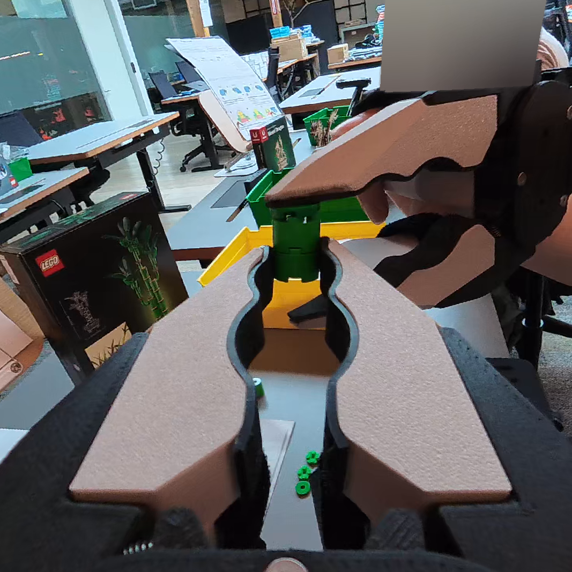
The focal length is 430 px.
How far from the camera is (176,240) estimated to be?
1110mm

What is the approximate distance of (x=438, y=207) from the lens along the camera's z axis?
0.685ft

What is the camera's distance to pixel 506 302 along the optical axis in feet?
3.050

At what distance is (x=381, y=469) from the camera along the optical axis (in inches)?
2.61

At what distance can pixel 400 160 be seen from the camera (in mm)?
144

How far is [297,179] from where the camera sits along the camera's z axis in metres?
0.135

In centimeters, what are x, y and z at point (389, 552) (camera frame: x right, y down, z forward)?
(1.3, 3.3, 5.3)

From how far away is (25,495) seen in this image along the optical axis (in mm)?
65

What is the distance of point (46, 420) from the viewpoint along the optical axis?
7.7cm

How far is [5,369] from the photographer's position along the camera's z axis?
0.510m
